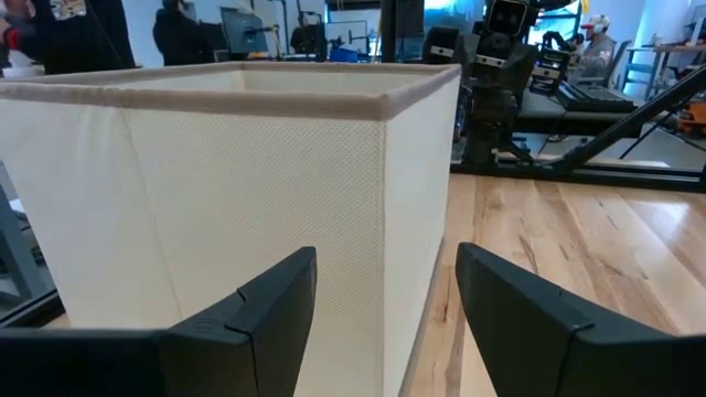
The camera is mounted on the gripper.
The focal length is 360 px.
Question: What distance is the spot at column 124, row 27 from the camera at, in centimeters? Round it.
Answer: approx. 148 centimeters

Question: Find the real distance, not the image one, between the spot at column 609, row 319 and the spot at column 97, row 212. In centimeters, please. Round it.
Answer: approx. 25 centimeters

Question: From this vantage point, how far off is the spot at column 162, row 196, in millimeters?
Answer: approx. 191 millimeters

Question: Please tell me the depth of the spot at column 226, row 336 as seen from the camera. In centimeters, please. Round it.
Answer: approx. 6 centimeters

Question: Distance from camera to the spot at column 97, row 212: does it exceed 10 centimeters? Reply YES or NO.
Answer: YES

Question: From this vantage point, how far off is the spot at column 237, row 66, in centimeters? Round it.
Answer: approx. 45 centimeters

